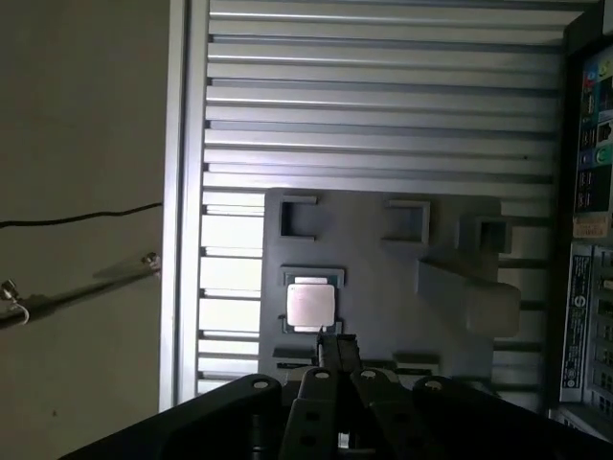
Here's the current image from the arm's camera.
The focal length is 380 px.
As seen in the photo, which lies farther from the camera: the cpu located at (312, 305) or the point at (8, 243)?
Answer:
point at (8, 243)
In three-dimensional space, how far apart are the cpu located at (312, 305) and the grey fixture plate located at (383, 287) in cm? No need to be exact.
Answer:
7
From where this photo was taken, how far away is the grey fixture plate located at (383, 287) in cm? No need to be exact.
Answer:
35
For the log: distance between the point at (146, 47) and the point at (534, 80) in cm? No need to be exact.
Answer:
116
